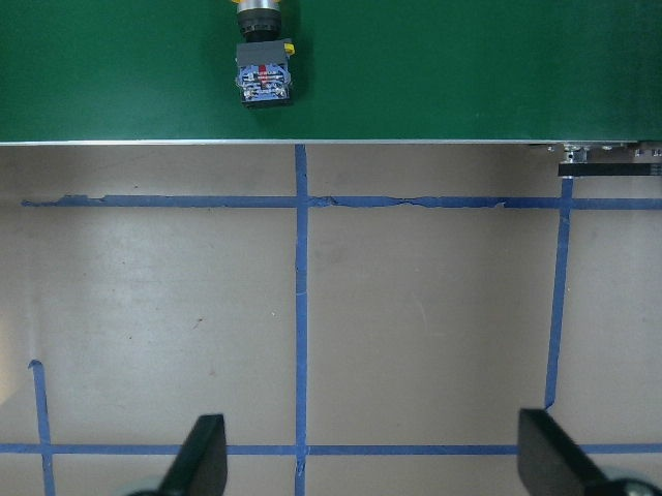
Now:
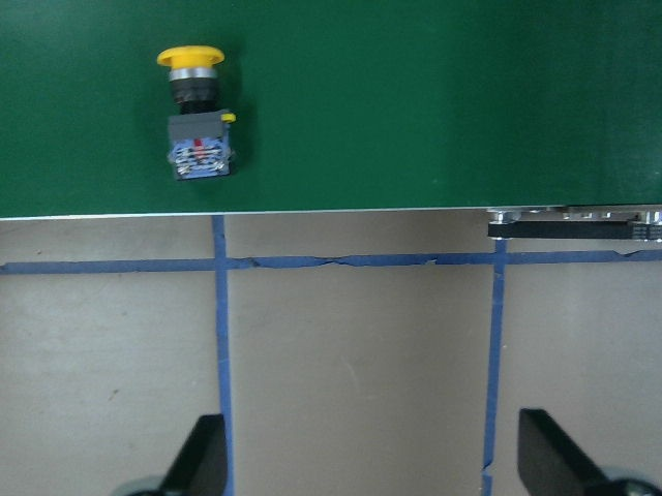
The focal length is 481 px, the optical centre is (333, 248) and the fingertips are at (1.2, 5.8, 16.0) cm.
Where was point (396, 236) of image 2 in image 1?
[468, 178]
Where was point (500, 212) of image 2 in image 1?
[573, 148]
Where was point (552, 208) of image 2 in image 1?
[626, 144]
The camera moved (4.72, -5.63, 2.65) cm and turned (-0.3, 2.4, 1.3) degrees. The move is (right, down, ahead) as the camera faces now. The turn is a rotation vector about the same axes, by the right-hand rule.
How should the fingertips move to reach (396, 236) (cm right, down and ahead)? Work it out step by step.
In image 1: (468, 178)
Lens distortion: small
Corrected for the turn = (468, 178) rotated by (0.3, -2.4, -1.3) degrees = (445, 173)
Shift in y = 173 − 236 = -63 px
Pixels from centre = 173 − 248 = -75 px
Depth = (focal length × move down − pixels from centre × move ahead) ÷ shift = (481 × (-5.63) − (-75) × 2.65) ÷ (-63) = (-2708.03 − (-198.75)) ÷ (-63) = -2509.28 ÷ (-63) = 39.8 cm
Right of the camera = (x − centre x) × depth ÷ focal length = (396 − 333) × 39.8 ÷ 481 = 5.2 cm
Down from the camera = (y − centre y) × depth ÷ focal length = (236 − 248) × 39.8 ÷ 481 = -1.0 cm
Offset = (right, down, depth) − fingertips = (5.2, -1.0, 39.8) − (1.2, 5.8, 16.0) = (4.0, -6.8, 23.8) cm
Would closing now pinch that exact spot? no
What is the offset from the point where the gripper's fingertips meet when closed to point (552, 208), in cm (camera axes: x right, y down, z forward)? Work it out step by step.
In image 1: (626, 144)
Lens distortion: small
Corrected for the turn = (626, 144) rotated by (0.3, -2.4, -1.3) degrees = (597, 138)
Shift in y = 138 − 208 = -70 px
Pixels from centre = 138 − 248 = -110 px
Depth = (focal length × move down − pixels from centre × move ahead) ÷ shift = (481 × (-5.63) − (-110) × 2.65) ÷ (-70) = (-2708.03 − (-291.5)) ÷ (-70) = -2416.53 ÷ (-70) = 34.5 cm
Right of the camera = (x − centre x) × depth ÷ focal length = (552 − 333) × 34.5 ÷ 481 = 15.7 cm
Down from the camera = (y − centre y) × depth ÷ focal length = (208 − 248) × 34.5 ÷ 481 = -2.9 cm
Offset = (right, down, depth) − fingertips = (15.7, -2.9, 34.5) − (1.2, 5.8, 16.0) = (14.5, -8.7, 18.5) cm
Would closing now pinch that exact spot? no
